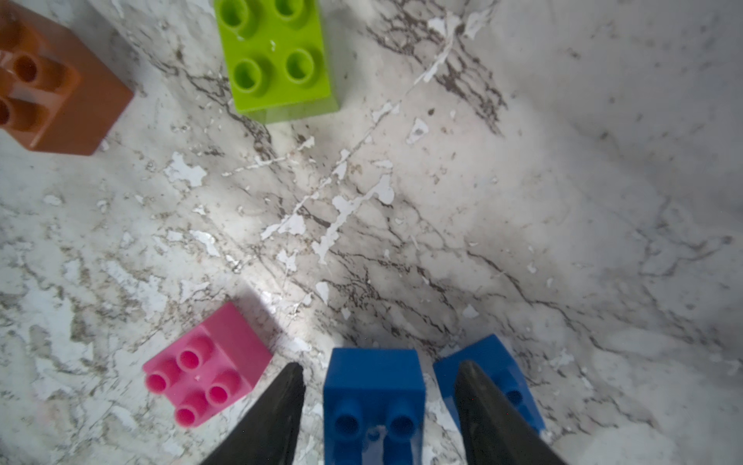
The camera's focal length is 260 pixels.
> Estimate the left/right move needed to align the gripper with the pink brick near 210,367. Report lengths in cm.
6 cm to the left
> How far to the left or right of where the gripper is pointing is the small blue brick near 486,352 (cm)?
5 cm to the right
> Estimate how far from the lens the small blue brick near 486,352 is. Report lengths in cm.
About 11 cm
